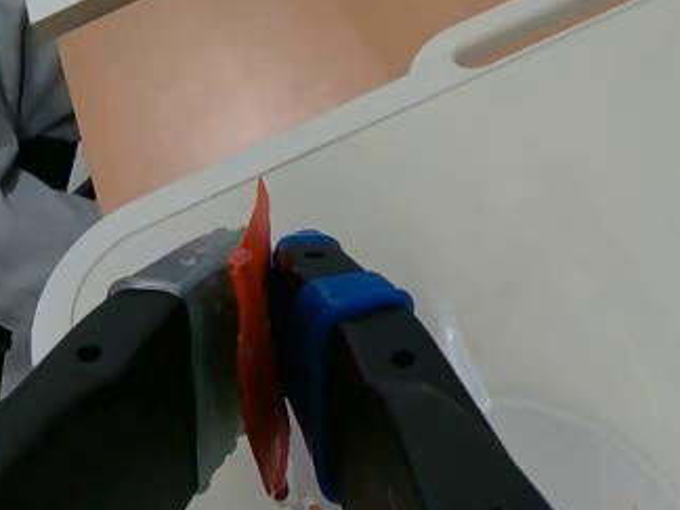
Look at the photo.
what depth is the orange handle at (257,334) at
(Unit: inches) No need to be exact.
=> ~5 inches
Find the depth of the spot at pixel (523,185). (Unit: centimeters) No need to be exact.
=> ~34 centimeters
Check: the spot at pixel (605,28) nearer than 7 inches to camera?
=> no
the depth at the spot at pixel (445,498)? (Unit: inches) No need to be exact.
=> ~3 inches
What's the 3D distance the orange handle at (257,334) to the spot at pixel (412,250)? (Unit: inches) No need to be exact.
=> ~9 inches
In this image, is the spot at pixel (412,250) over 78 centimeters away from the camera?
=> no
